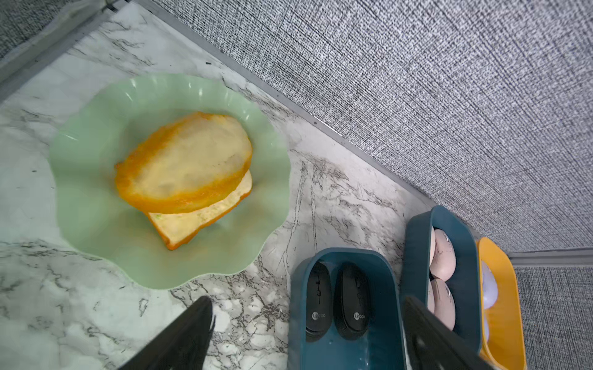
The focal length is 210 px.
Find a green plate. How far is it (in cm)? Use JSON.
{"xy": [103, 228], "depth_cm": 19.0}
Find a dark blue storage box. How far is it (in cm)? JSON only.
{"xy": [375, 351], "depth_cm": 30.8}
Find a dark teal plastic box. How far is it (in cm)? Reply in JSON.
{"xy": [464, 281], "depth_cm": 43.1}
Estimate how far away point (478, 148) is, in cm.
41.0
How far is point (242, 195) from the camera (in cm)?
27.9
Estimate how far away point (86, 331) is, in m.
0.20
